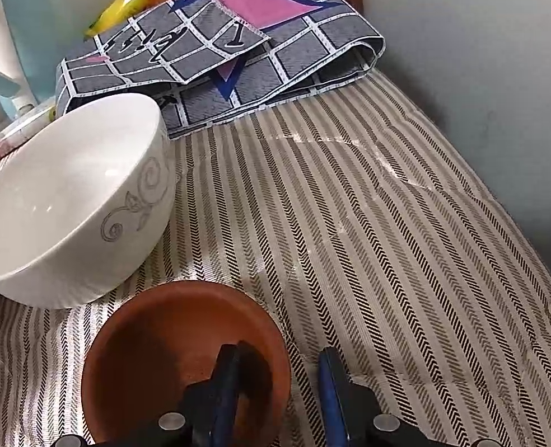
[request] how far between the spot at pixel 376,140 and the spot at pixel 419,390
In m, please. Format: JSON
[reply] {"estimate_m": 0.143}
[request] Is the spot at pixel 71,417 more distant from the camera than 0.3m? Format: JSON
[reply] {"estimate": false}
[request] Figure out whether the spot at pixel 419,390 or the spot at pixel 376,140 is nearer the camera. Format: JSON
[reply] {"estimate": "spot at pixel 419,390"}
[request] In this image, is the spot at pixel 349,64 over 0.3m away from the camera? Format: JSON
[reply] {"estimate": false}
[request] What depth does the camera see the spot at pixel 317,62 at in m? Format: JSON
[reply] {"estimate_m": 0.219}
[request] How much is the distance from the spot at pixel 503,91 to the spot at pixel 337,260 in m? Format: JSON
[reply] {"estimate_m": 0.255}
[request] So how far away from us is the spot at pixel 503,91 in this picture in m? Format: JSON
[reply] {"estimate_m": 0.252}
